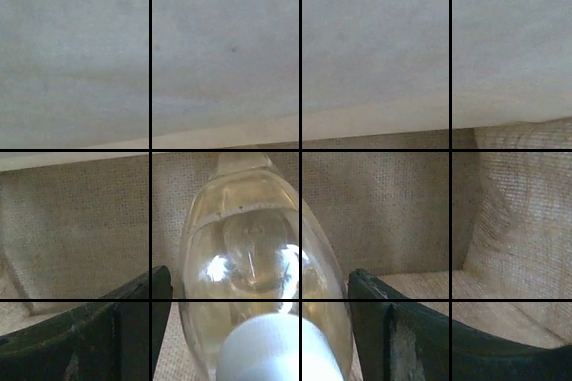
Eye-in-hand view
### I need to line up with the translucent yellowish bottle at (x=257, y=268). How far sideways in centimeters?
left 0.2 cm

